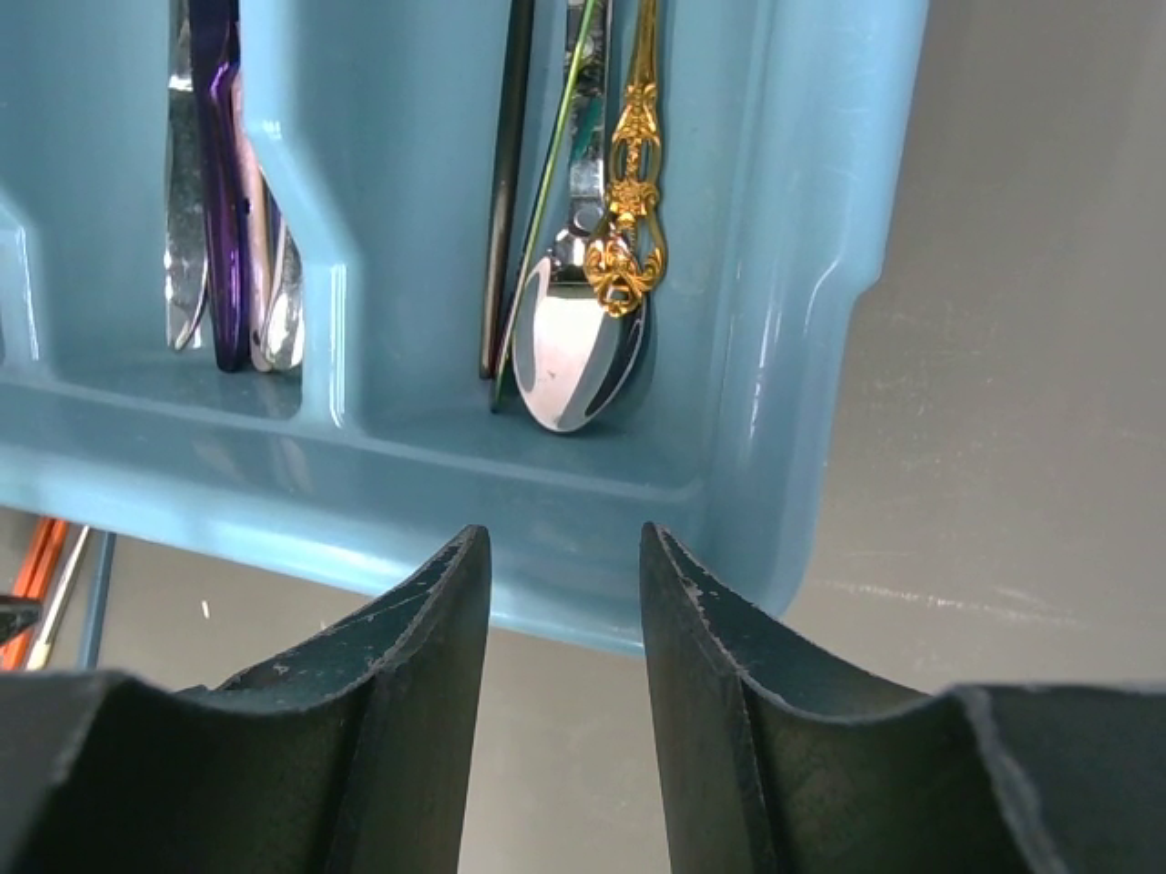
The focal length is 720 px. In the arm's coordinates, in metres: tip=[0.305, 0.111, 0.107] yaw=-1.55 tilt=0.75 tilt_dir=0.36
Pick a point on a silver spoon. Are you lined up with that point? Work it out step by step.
Silver spoon: pixel (576, 354)
Spot straight below the gripper: (608, 498)
Offset right in the image ≈ -0.018 m
Offset up in the image ≈ 0.034 m
Image right, in the arm's axes = (cos(yaw), sin(yaw)) = (cos(-1.55), sin(-1.55)) = (0.021, -1.000)
Image up, in the arm's axes = (-sin(yaw), cos(yaw)) = (1.000, 0.021)
Move = offset right × image right + offset up × image up = -0.018 × (0.021, -1.000) + 0.034 × (1.000, 0.021) = (0.034, 0.019) m
Target = tip + move = (0.305, 0.111) + (0.034, 0.019) = (0.339, 0.130) m
Length of the move = √(0.034² + 0.019²) = 0.039 m
Lined up (within 0.02 m)? 0.039 ≥ 0.02, so no
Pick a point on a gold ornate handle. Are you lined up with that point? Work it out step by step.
Gold ornate handle: pixel (622, 277)
Spot straight below the gripper: (608, 498)
Offset right in the image ≈ -0.007 m
Offset up in the image ≈ 0.057 m
Image right, in the arm's axes = (cos(yaw), sin(yaw)) = (cos(-1.55), sin(-1.55)) = (0.021, -1.000)
Image up, in the arm's axes = (-sin(yaw), cos(yaw)) = (1.000, 0.021)
Move = offset right × image right + offset up × image up = -0.007 × (0.021, -1.000) + 0.057 × (1.000, 0.021) = (0.057, 0.008) m
Target = tip + move = (0.305, 0.111) + (0.057, 0.008) = (0.362, 0.119) m
Length of the move = √(0.057² + 0.008²) = 0.058 m
Lined up (within 0.02 m)? 0.058 ≥ 0.02, so no
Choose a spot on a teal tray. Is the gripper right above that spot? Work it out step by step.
Teal tray: pixel (334, 474)
Spot straight below the gripper: (608, 498)
Offset right in the image ≈ -0.074 m
Offset up in the image ≈ 0.003 m
Image right, in the arm's axes = (cos(yaw), sin(yaw)) = (cos(-1.55), sin(-1.55)) = (0.021, -1.000)
Image up, in the arm's axes = (-sin(yaw), cos(yaw)) = (1.000, 0.021)
Move = offset right × image right + offset up × image up = -0.074 × (0.021, -1.000) + 0.003 × (1.000, 0.021) = (0.001, 0.074) m
Target = tip + move = (0.305, 0.111) + (0.001, 0.074) = (0.306, 0.185) m
Length of the move = √(0.001² + 0.074²) = 0.074 m
Lined up (within 0.02 m)? 0.074 ≥ 0.02, so no
